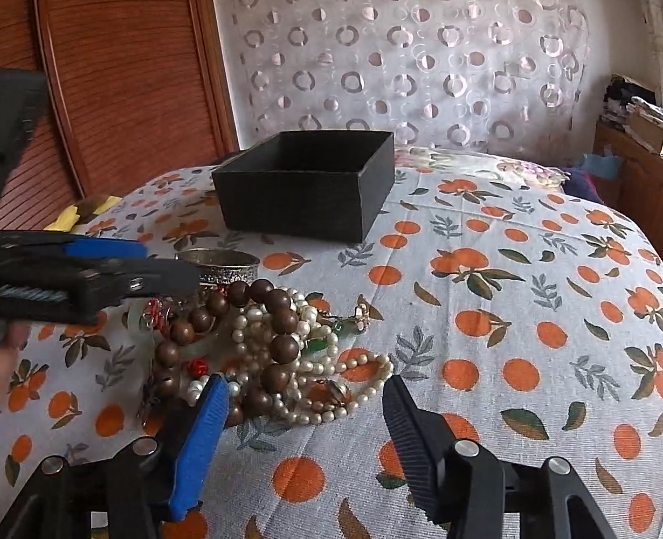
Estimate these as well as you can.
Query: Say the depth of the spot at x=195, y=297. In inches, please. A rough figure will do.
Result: Around 7in
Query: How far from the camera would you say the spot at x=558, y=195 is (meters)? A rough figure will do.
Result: Around 0.31m
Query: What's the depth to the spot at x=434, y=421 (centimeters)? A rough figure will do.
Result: Around 8cm
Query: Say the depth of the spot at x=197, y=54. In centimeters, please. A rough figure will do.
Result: Around 108cm
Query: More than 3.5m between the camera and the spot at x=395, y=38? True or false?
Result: False
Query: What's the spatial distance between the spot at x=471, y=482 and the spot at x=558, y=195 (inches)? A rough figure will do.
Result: Around 14in
